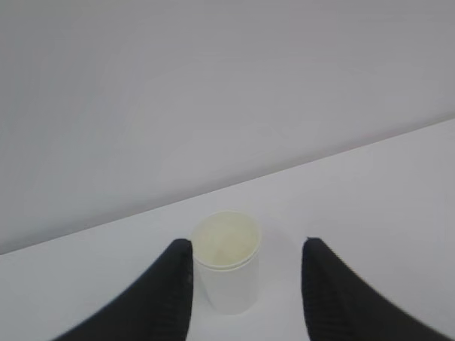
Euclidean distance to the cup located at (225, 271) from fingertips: 21 cm
